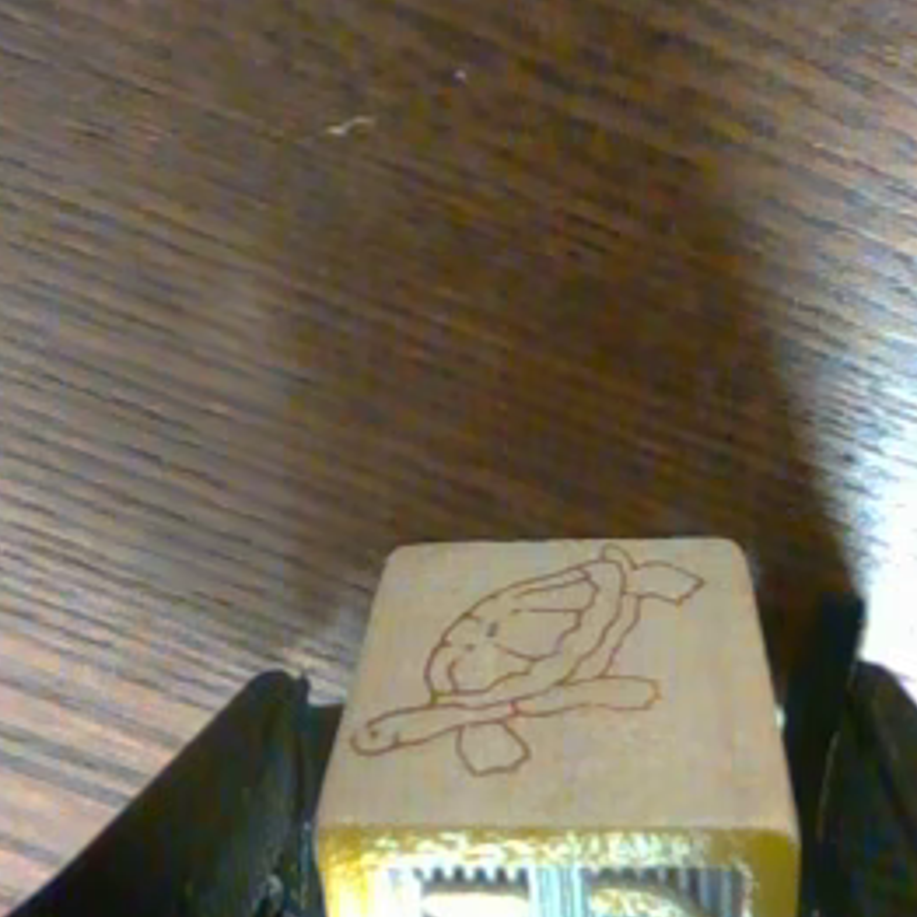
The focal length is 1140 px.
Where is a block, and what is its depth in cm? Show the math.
Location: (558, 803)
Edge pixels: (337, 747), (782, 747)
Span in pixels = 782 - 337 = 445 px
Physical span ≈ 3.0 cm
Depth = focal length · physical span / span in pixels = 1140 · 3.0 / 445 = 7.7 cm
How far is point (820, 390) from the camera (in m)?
0.088
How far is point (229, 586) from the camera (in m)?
0.100
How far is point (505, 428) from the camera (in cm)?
9.2
